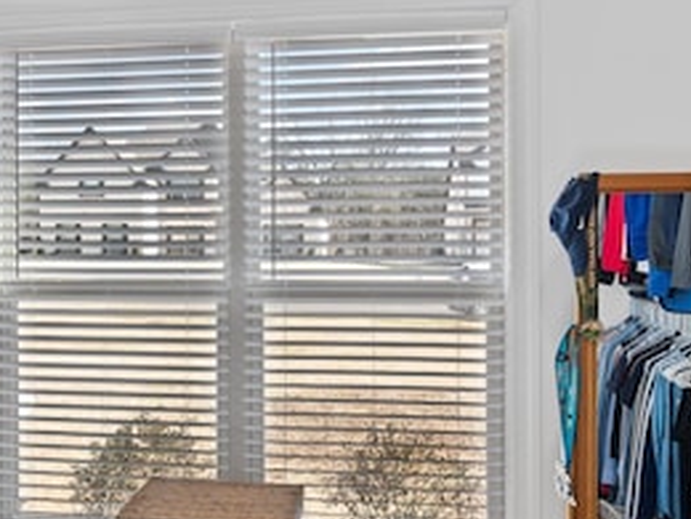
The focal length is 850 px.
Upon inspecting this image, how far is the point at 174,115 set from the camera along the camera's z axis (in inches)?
114

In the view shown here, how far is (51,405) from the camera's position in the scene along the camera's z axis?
2937mm

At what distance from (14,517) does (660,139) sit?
2.51 meters

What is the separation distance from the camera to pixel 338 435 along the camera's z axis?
9.46ft

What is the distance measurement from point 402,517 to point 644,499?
0.75m

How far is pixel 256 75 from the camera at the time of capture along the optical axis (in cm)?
289

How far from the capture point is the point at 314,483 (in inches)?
114

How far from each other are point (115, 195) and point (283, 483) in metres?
1.14

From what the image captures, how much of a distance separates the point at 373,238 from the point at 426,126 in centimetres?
41

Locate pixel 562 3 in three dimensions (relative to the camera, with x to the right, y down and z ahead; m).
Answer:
(0.67, -0.81, 2.80)

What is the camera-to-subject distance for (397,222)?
2.86 m

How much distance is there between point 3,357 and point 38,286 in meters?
0.29

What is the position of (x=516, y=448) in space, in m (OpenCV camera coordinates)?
(0.54, 0.61, 2.83)

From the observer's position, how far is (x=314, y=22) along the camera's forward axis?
2845 millimetres

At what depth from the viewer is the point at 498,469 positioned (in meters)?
2.87

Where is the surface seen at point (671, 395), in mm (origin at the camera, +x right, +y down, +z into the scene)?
(923, 390, 2578)

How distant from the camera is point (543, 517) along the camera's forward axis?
9.20 feet

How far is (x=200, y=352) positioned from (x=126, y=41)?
1.11 metres
